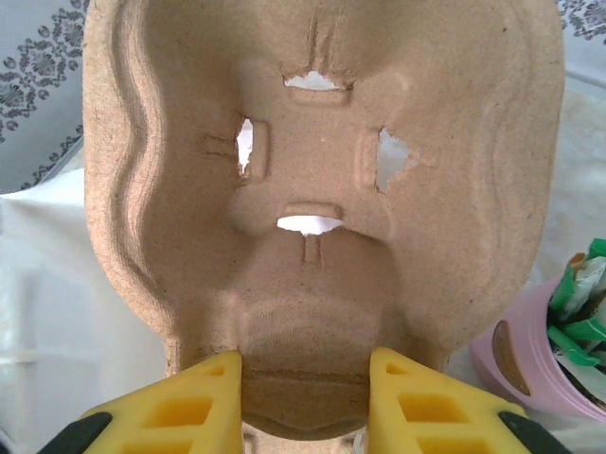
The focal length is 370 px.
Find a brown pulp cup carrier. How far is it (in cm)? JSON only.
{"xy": [430, 255], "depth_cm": 9.8}
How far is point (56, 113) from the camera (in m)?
0.54
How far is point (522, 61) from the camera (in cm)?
7.9
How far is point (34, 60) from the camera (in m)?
0.48
